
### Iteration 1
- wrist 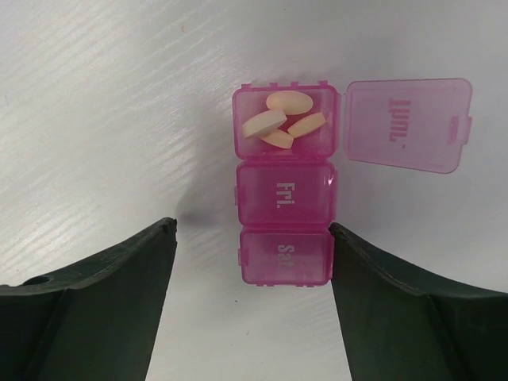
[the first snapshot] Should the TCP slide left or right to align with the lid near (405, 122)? right

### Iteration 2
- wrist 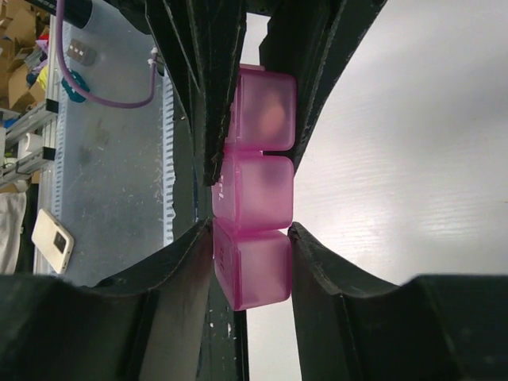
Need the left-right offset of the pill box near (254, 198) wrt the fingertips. 3 millimeters to the right

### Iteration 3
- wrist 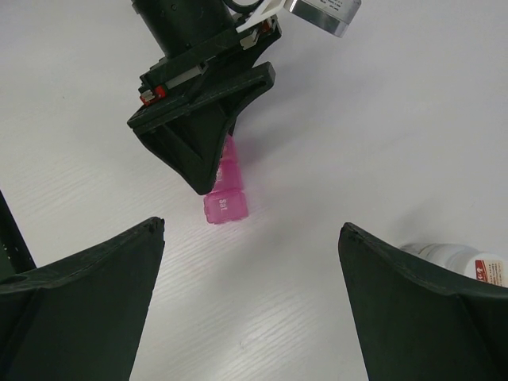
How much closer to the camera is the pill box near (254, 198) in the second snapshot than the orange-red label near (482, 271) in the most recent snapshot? 112 millimeters
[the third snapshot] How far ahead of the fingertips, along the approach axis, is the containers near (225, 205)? 100 millimeters
